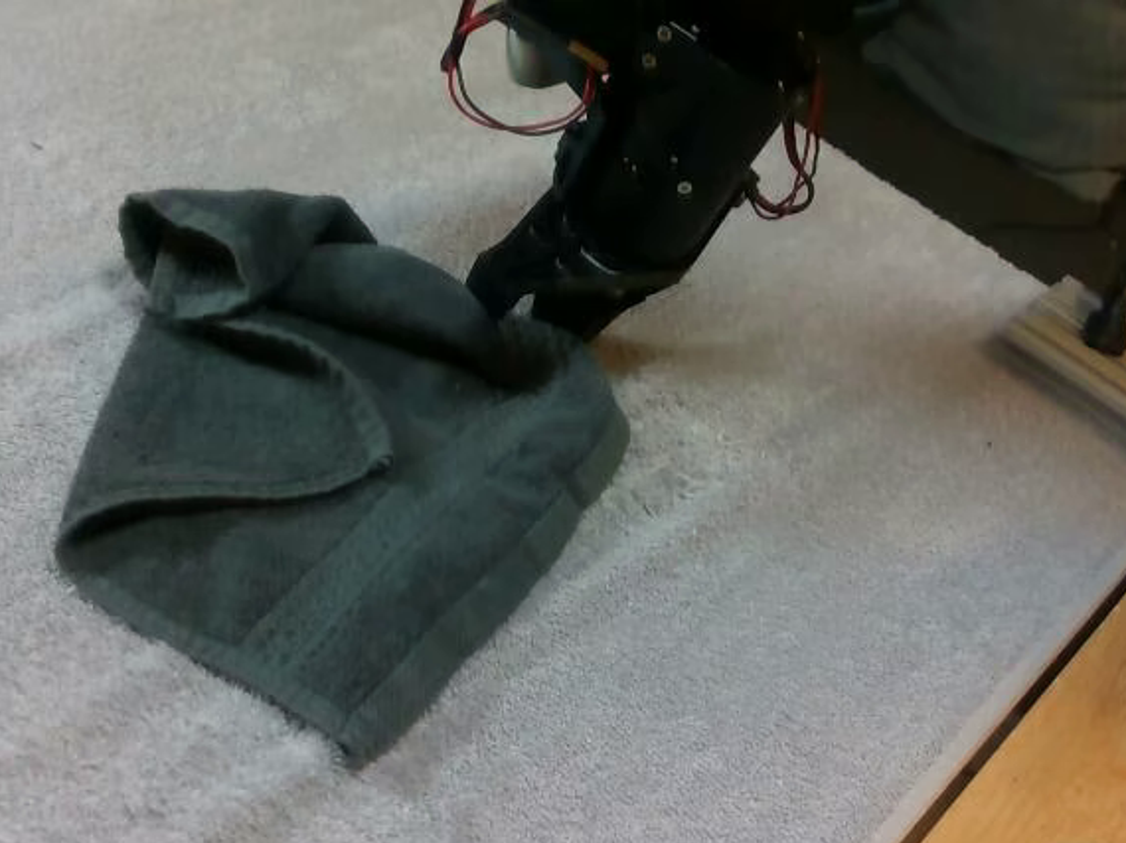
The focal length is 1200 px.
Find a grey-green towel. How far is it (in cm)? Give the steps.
Location: (340, 464)
Opposite edges: (131, 345), (526, 592)
Span in pixels = sqrt((526 - 131)**2 + (592 - 345)**2) = 466 px
True span ~ 17.3 cm
Distance = focal length * true span / span in pixels = 1200 * 17.3 / 466 = 44.5 cm
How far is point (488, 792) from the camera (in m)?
0.38
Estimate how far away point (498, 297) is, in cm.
46.8
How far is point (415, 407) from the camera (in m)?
0.46
